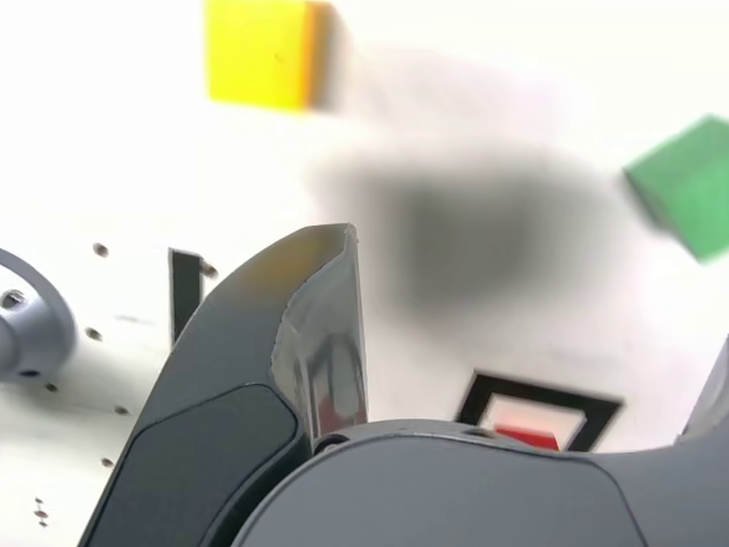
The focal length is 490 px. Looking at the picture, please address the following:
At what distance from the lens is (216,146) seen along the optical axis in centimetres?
23.9

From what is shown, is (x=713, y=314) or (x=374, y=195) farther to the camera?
(x=713, y=314)

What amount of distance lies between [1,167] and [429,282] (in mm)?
239

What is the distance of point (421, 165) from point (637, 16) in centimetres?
10.5

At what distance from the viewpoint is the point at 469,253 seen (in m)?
0.26

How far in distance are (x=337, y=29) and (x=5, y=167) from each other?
0.629ft

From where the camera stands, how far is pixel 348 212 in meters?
0.25

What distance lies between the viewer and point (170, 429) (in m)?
0.07

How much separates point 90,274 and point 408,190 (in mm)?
194

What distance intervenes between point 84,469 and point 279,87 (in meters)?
0.36

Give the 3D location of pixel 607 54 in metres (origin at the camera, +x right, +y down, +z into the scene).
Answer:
(0.102, -0.092, 0.206)

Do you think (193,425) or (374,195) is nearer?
(193,425)

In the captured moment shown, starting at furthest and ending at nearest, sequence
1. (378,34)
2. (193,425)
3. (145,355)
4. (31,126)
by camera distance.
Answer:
(145,355)
(31,126)
(378,34)
(193,425)

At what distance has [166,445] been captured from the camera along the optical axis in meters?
0.07

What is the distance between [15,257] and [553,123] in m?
0.30

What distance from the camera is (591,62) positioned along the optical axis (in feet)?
0.68

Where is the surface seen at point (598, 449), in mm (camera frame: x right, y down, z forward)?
(158, 118, 329)

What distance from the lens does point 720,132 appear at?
0.20 metres

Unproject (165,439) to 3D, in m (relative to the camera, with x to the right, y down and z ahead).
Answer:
(-0.029, 0.024, 0.069)

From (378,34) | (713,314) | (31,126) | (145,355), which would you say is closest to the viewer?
(378,34)

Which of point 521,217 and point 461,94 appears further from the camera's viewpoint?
point 521,217

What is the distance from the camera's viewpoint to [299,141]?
9.23 inches

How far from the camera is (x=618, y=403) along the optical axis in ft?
1.01
